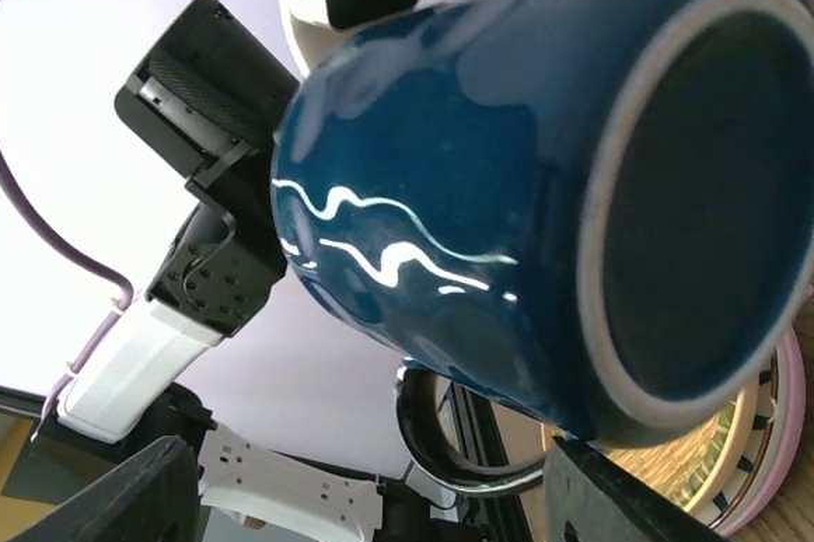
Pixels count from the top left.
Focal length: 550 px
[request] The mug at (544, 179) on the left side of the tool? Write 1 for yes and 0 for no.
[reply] 0
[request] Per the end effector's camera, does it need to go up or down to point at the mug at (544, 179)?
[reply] Up
